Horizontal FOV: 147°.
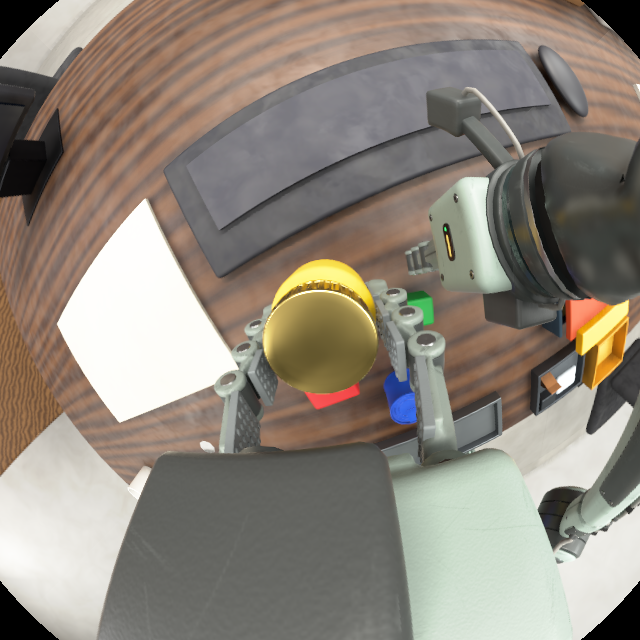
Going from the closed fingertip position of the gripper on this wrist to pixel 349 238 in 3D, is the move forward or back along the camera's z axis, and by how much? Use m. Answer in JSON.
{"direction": "forward", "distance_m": 0.131}

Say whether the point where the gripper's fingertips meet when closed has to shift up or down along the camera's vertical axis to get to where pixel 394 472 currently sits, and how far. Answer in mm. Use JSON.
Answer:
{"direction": "down", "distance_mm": 29}

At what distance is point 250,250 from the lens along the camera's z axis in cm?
27.6

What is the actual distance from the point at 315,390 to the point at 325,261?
0.07m

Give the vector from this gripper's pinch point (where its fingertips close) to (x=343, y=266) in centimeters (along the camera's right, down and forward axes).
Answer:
(0.9, -2.9, -1.4)

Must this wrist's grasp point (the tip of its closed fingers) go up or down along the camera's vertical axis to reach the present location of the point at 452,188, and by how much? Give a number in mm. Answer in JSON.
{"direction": "up", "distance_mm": 58}

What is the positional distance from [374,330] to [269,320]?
0.135ft

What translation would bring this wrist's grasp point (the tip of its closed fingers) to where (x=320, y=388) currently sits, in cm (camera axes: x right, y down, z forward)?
(-0.4, 3.0, -4.4)

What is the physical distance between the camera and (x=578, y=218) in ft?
0.12

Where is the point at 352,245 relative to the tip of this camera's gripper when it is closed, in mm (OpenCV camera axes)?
(34, -88, 134)

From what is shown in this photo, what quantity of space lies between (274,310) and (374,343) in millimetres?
41

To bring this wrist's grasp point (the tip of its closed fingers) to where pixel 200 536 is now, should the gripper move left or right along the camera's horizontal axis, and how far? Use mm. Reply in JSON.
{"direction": "left", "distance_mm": 16}

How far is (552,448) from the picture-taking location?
1.43 metres

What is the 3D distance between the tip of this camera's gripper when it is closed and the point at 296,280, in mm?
40

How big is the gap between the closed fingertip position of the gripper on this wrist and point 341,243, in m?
0.16

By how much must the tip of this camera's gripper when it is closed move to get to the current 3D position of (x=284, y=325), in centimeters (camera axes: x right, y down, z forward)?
(-1.8, 0.2, -5.3)

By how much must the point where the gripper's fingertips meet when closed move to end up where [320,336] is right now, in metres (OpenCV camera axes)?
(-0.004, 0.007, -0.053)

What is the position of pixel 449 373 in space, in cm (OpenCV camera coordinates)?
(19.5, 8.1, 33.4)

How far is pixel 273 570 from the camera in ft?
0.04

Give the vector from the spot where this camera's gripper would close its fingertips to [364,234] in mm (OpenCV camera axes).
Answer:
(48, -100, 128)
